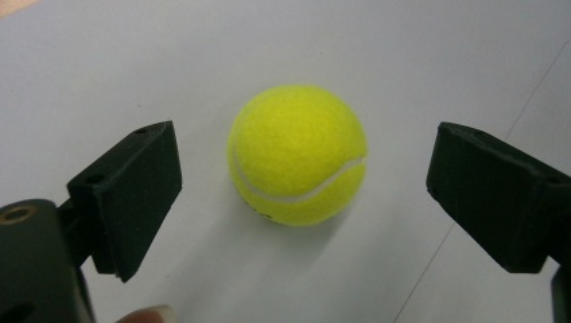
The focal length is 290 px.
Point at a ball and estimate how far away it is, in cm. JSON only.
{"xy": [298, 155], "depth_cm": 11.0}
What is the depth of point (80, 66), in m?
0.18
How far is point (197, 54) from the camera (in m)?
0.20
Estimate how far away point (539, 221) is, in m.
0.07
